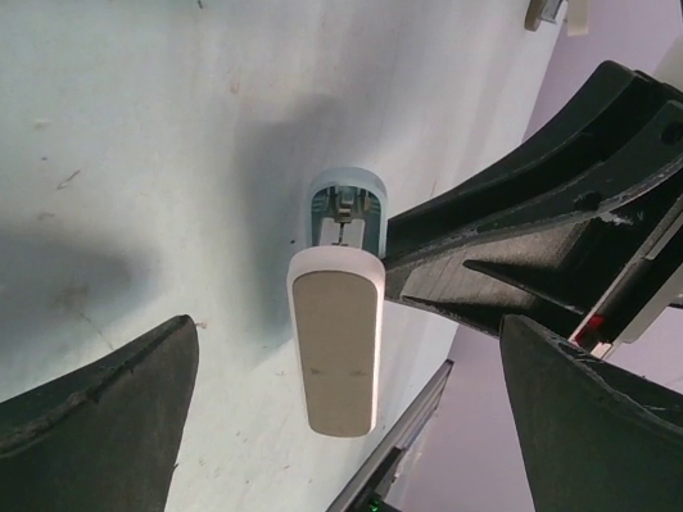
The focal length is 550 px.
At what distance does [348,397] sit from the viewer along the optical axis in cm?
19.9

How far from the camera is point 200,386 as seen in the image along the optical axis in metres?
0.196

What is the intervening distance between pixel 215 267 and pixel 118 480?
86 mm

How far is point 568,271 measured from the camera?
0.674ft

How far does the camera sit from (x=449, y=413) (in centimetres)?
81.6

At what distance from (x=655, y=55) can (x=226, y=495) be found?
63.3 cm

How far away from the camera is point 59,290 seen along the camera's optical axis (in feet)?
0.409

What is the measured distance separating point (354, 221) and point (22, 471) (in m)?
0.124

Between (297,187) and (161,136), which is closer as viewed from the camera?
(161,136)

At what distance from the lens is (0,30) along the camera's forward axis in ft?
0.307

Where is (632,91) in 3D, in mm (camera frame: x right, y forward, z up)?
(106, 197, 60)

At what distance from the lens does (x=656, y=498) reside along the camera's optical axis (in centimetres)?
7.2

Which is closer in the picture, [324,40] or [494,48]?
[324,40]

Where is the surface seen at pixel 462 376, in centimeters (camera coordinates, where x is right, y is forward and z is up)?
(17.7, 79.6, -17.5)

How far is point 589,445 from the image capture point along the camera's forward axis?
9.2cm

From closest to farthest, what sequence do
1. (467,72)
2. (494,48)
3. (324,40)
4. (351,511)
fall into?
(324,40)
(467,72)
(494,48)
(351,511)

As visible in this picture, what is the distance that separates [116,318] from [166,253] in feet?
0.071

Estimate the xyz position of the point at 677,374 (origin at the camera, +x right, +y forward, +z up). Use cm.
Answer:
(41.6, 66.8, -14.6)

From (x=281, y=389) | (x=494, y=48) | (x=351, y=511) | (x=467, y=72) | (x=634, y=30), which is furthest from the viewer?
(x=634, y=30)

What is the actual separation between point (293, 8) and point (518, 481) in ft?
2.591

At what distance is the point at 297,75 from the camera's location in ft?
0.584

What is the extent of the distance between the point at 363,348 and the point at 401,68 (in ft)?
0.449

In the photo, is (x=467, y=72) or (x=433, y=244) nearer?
(x=433, y=244)
